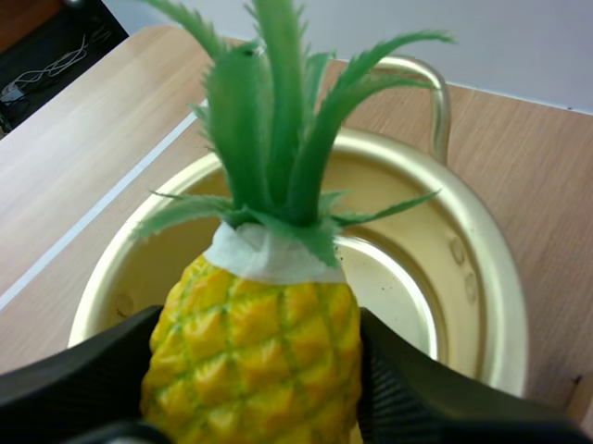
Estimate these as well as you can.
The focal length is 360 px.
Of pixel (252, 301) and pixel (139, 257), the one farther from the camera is pixel (139, 257).
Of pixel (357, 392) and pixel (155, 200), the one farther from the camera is pixel (155, 200).
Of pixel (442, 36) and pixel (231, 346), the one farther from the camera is pixel (442, 36).
